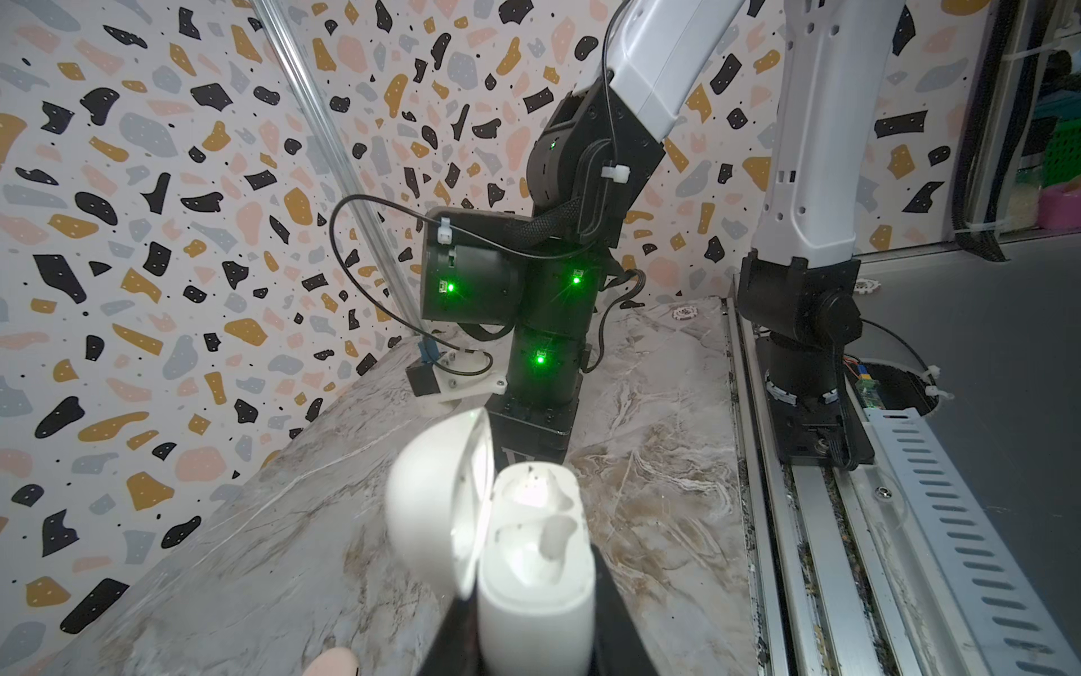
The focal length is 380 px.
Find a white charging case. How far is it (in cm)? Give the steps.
Pixel: (456, 498)
Edges: (452, 592), (580, 493)
Span in the image = √((580 − 452)² + (592 − 493)²) = 162 px
Actual span ≈ 2.8 cm
Distance = focal length × actual span / span in the image = 380 × 2.8 / 162 = 6.6 cm
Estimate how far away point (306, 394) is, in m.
0.734
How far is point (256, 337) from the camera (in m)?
0.663
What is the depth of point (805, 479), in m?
0.335
